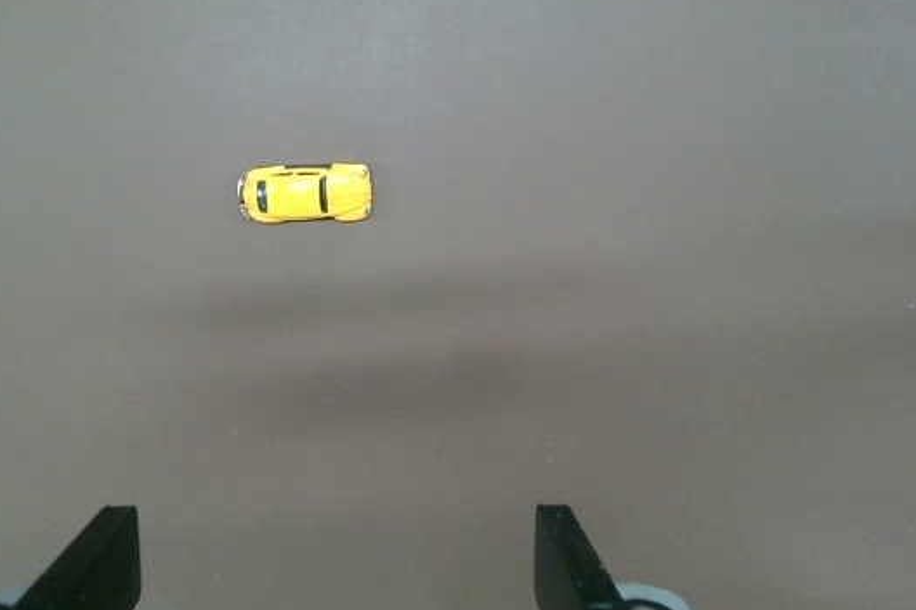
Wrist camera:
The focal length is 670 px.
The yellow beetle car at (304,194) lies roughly 39.7 cm from the fingertips.
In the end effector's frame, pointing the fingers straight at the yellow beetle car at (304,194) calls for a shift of 5.2 cm left and 8.3 cm up.
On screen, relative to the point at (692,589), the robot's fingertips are higher.
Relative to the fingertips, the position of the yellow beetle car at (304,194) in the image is higher.
